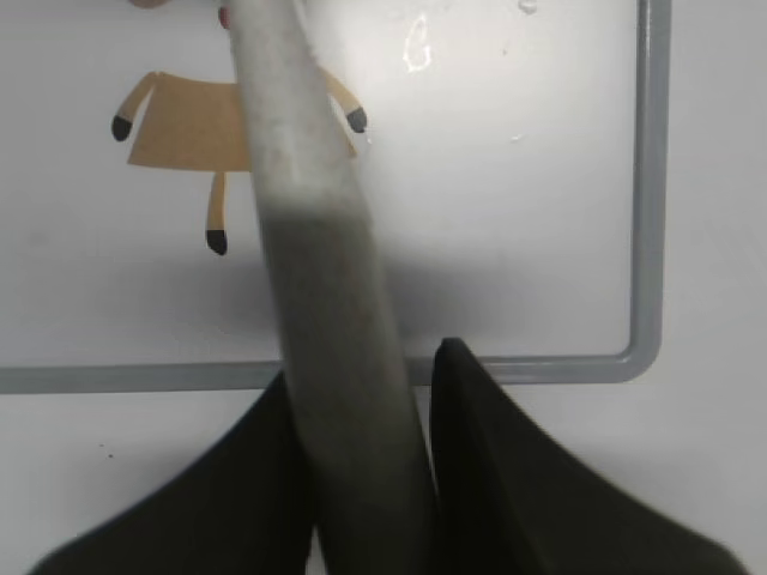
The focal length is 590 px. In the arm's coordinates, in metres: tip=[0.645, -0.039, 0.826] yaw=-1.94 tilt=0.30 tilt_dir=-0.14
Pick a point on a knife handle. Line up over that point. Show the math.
Knife handle: pixel (343, 361)
Going straight down, the gripper lands at: (380, 388)
Error right in the image ≈ -0.003 m
Error up in the image ≈ 0.016 m
Image right, in the arm's axes = (cos(yaw), sin(yaw)) = (cos(-1.94), sin(-1.94)) = (-0.361, -0.933)
Image up, in the arm's axes = (-sin(yaw), cos(yaw)) = (0.933, -0.361)
Move = error right · image right + error up · image up = -0.003 · (-0.361, -0.933) + 0.016 · (0.933, -0.361) = (0.016, -0.003) m
Goal = tip + move = (0.645, -0.039) + (0.016, -0.003) = (0.661, -0.042) m
Length of the move = √(0.016² + (-0.003)²) = 0.016 m
Already lined up (within 0.02 m)? 0.016 < 0.02, so yes
